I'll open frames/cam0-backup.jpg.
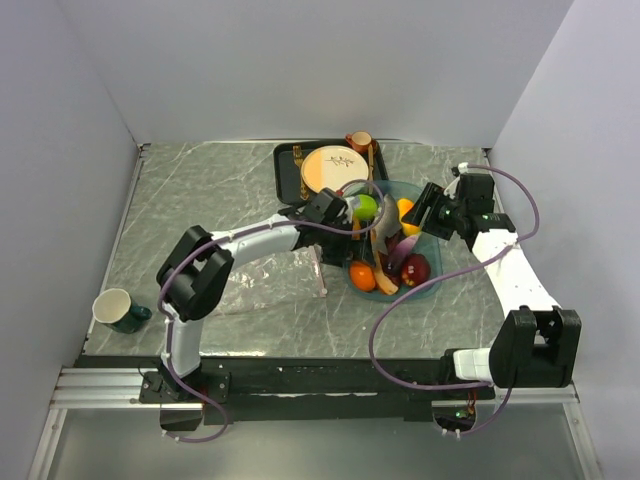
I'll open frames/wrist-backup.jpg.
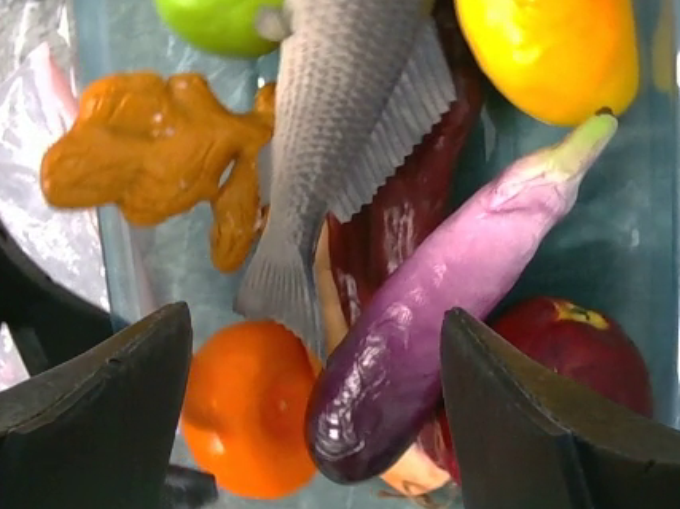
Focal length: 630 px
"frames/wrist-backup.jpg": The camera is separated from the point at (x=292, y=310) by 25 centimeters.
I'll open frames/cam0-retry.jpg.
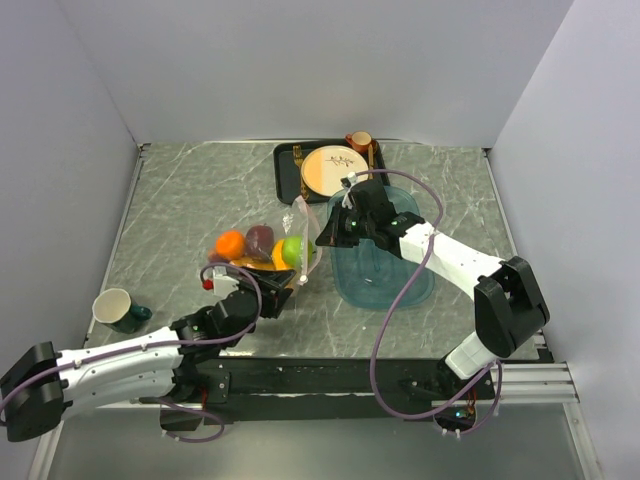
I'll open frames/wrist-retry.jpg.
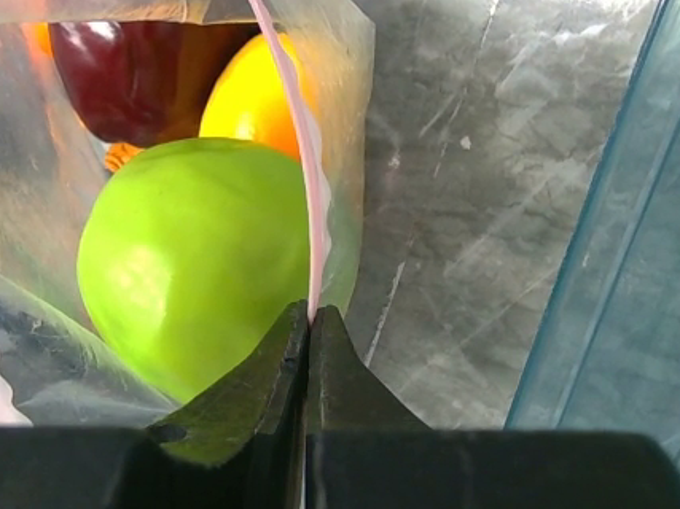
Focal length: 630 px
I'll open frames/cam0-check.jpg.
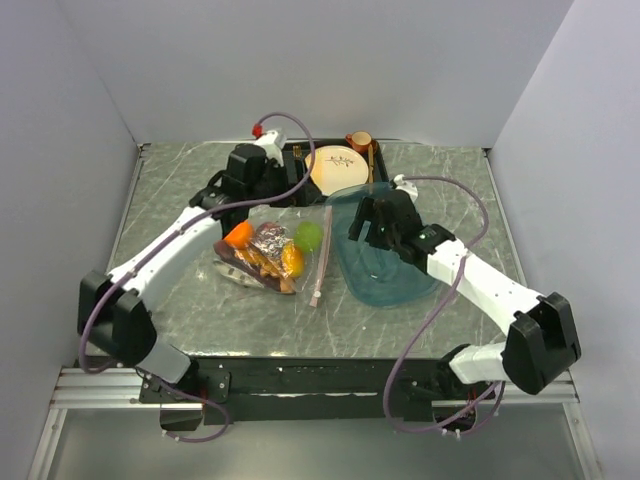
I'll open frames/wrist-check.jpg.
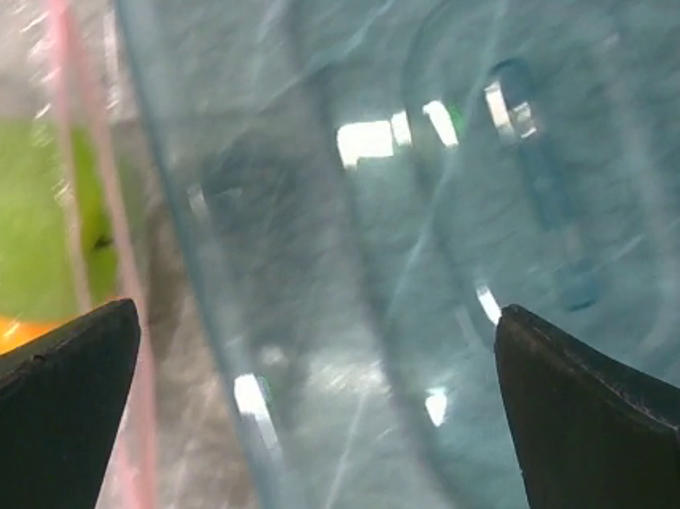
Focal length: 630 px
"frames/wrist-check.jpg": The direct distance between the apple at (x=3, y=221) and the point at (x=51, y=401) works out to 13 centimeters.
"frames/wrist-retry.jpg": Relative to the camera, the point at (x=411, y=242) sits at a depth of 29 centimeters.
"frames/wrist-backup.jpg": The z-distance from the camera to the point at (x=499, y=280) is 22 centimeters.
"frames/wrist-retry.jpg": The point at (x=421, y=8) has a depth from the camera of 27 centimeters.
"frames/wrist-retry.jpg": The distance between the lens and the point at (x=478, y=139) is 26 centimeters.
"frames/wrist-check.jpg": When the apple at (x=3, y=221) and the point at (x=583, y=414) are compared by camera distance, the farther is the apple at (x=3, y=221).
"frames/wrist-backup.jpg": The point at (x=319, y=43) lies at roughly 23 centimeters from the camera.
